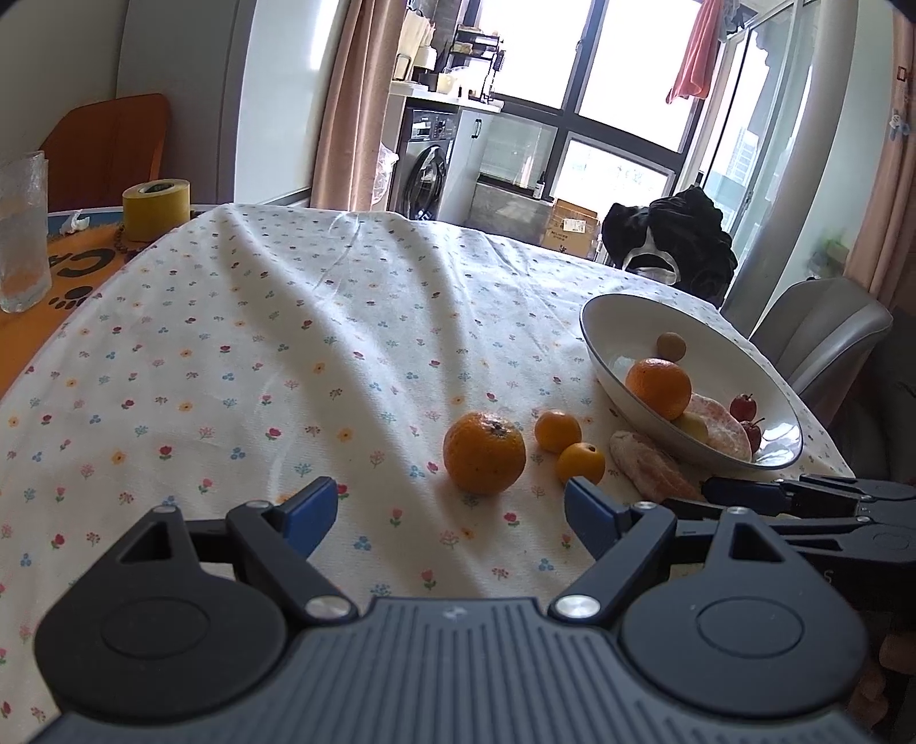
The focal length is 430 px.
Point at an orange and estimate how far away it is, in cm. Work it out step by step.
Location: (481, 448)
Edge pixels: (444, 441), (523, 467)
Span in pixels = sqrt((523 - 444)^2 + (467 - 441)^2) = 83 px
Physical span ≈ 3.9 cm
Distance = focal length * physical span / span in pixels = 430 * 3.9 / 83 = 20.2 cm
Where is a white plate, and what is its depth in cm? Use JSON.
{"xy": [622, 327], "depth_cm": 34.0}
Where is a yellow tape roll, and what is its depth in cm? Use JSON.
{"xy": [157, 208], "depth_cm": 33.4}
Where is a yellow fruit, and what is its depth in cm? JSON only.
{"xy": [558, 430], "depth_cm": 22.7}
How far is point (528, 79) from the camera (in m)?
2.273
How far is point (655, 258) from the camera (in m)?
1.145
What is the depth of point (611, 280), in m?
0.509
